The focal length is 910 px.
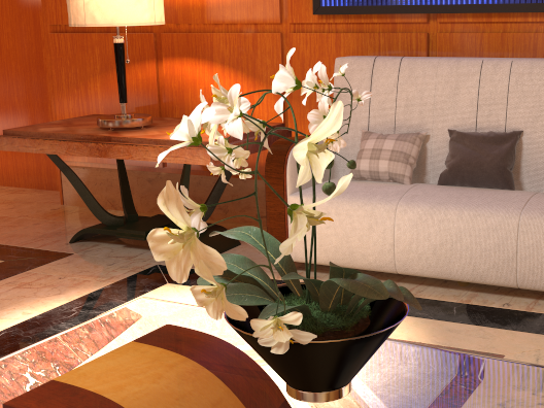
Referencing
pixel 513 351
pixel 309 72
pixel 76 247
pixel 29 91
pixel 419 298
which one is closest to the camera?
pixel 309 72

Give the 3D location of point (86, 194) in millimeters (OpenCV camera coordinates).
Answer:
(-930, -47, 4698)

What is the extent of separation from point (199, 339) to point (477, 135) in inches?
89.8

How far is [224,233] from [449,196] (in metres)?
2.20

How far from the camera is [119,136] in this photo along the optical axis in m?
4.30

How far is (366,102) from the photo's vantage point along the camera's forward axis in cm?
424

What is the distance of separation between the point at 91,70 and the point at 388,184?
219 cm

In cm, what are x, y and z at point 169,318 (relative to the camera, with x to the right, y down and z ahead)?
(-23, 26, 212)

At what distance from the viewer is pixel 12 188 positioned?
639 cm

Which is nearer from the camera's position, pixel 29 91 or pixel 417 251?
pixel 417 251

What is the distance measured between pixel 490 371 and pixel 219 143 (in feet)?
2.28

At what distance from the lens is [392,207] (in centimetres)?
381

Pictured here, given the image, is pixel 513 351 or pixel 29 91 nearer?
pixel 513 351

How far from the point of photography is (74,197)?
18.8ft

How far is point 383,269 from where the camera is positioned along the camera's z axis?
3.88m

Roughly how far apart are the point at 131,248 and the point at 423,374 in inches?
122

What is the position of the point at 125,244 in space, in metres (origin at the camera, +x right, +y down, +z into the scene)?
(-0.75, 0.21, 4.76)

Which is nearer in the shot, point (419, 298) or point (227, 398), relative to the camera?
point (227, 398)

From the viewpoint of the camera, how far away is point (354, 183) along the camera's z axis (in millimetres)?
4068

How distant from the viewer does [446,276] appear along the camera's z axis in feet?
12.3

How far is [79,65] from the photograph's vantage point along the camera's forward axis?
543 centimetres

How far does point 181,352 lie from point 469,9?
9.06 feet

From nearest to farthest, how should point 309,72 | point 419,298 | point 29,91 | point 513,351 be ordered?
point 309,72, point 513,351, point 419,298, point 29,91
